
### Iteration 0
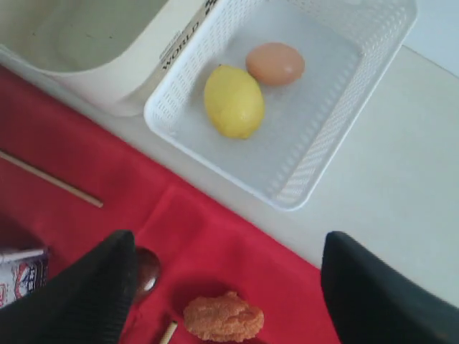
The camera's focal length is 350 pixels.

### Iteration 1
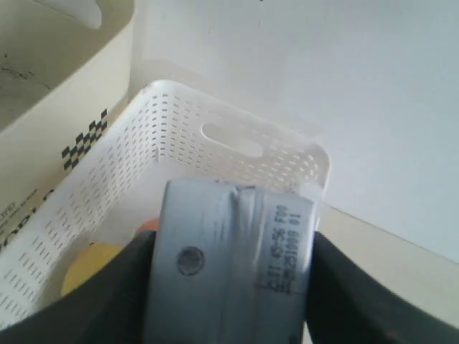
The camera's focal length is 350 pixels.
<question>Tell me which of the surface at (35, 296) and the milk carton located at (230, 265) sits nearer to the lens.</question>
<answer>the milk carton located at (230, 265)</answer>
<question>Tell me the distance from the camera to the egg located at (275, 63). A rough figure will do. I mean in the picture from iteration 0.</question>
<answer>34 cm</answer>
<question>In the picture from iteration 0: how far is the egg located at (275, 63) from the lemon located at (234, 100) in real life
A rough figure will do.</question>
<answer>6 cm</answer>
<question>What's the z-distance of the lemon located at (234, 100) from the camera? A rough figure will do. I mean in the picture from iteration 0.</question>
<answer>31 cm</answer>
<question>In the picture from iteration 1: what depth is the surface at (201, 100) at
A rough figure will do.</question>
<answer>27 cm</answer>
